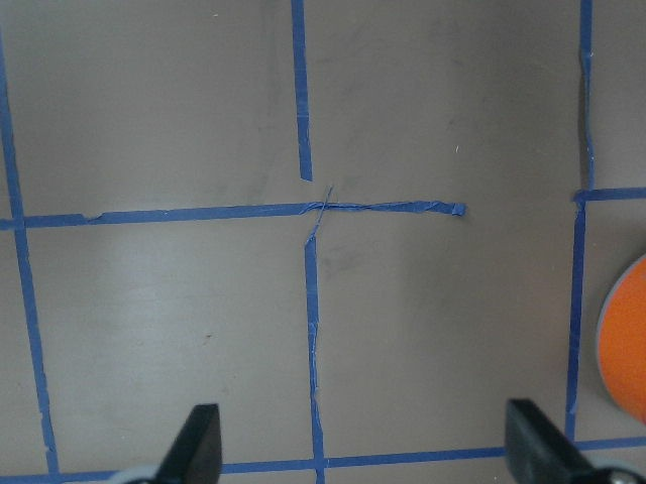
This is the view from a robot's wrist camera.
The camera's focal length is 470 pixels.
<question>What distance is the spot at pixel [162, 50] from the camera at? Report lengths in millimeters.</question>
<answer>374</answer>
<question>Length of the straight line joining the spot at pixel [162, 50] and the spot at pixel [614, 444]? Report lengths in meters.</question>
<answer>0.534</answer>
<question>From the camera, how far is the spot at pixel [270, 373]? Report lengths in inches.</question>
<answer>16.4</answer>
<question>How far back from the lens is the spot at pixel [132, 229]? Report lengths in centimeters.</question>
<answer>39.4</answer>
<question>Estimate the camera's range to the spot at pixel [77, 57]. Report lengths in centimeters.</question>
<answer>37.3</answer>
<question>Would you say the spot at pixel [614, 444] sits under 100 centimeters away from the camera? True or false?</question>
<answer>true</answer>
